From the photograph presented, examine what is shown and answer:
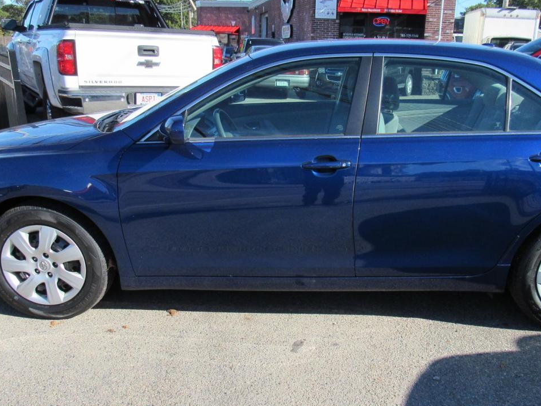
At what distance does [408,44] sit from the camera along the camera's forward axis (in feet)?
12.0

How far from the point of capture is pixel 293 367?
128 inches

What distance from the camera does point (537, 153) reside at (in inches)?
131

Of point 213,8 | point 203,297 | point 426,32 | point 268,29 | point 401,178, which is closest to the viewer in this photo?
point 401,178

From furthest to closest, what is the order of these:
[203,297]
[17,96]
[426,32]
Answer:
[426,32]
[17,96]
[203,297]

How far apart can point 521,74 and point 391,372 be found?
1876 mm

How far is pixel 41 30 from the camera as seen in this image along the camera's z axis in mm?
8890

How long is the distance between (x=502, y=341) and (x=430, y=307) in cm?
60

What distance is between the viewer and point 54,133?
3969 millimetres

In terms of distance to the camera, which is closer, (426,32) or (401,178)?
(401,178)

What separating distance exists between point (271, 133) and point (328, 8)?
24.8 metres

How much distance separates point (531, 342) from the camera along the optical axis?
344cm

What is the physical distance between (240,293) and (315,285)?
2.60 feet

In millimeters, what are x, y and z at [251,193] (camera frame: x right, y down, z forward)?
(-106, -55, 3462)

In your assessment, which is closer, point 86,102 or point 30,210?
point 30,210

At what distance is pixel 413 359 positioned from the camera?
328 cm

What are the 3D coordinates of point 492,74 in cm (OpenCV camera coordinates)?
(131, -75, 350)

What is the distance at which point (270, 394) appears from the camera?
2.99 metres

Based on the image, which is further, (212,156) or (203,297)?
(203,297)

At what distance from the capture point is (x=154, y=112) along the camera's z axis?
3.65 m

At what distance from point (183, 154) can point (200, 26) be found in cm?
4590

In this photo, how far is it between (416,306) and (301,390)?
4.27 ft

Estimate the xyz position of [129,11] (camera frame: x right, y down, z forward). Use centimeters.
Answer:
(-231, -315, 1033)
